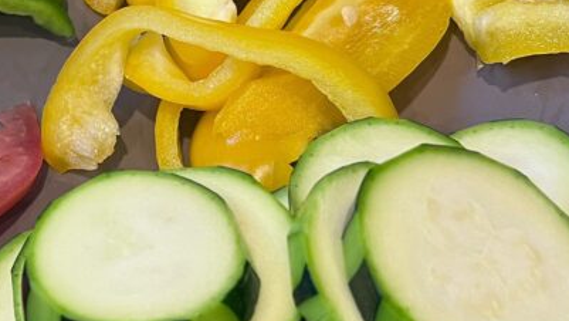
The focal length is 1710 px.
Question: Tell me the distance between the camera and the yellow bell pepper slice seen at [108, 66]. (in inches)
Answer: 18.1 in

